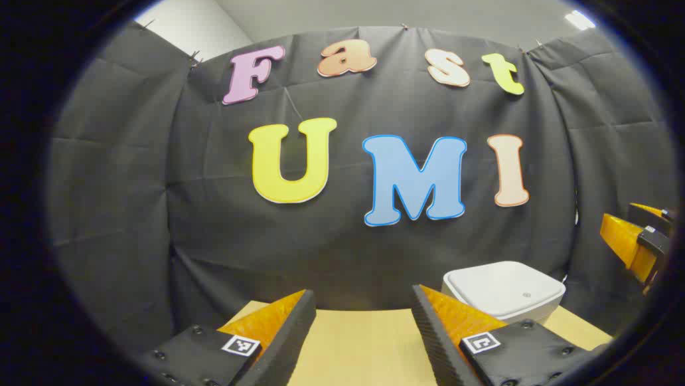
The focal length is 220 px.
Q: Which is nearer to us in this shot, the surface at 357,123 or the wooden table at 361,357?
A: The wooden table at 361,357
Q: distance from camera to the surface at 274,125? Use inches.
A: About 23.4 in
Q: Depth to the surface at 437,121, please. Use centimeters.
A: About 53.0 cm
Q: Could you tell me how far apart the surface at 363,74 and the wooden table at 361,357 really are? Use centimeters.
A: About 87.0 cm
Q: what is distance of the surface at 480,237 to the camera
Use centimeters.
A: About 50.4 cm
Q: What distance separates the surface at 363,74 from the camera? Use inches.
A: About 22.1 in
